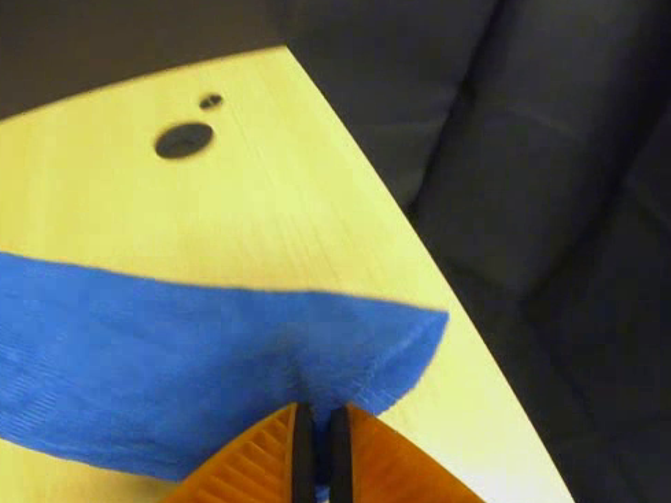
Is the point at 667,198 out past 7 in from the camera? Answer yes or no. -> Yes
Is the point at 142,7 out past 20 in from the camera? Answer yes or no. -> No
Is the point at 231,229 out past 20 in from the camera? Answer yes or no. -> No
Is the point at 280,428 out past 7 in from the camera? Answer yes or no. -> No
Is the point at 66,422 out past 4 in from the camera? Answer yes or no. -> Yes
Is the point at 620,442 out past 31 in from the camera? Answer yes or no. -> No
